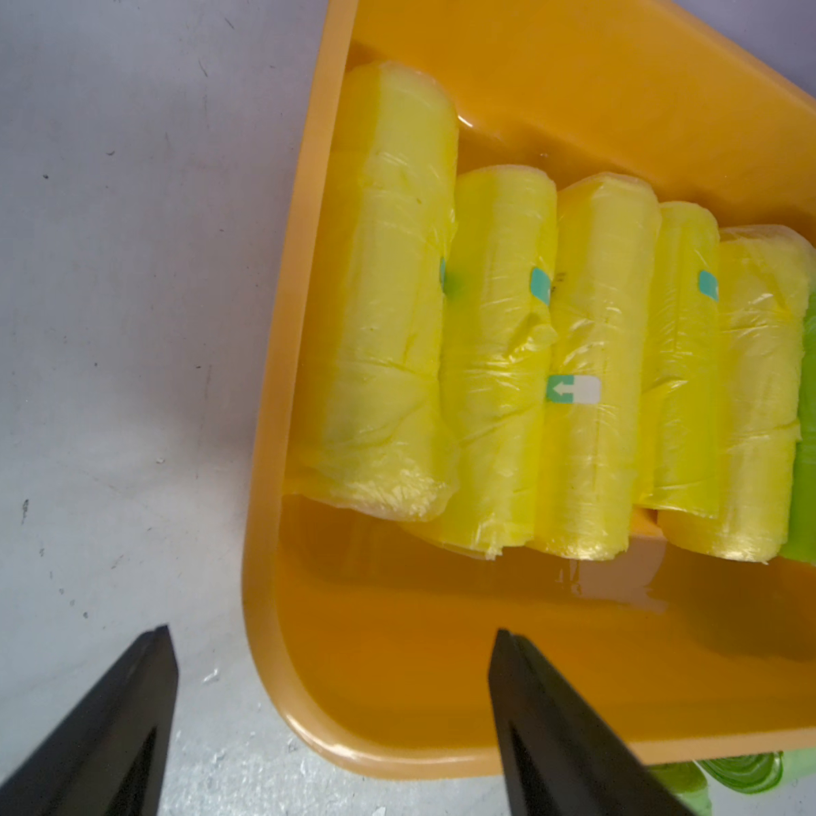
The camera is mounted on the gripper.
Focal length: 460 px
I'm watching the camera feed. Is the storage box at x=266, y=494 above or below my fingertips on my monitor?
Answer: above
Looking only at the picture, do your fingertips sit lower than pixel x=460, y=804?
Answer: no
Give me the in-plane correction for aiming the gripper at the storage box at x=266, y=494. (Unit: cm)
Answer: left: 2.1; up: 2.1
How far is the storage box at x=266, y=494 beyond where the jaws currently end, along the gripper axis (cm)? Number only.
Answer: 2.5
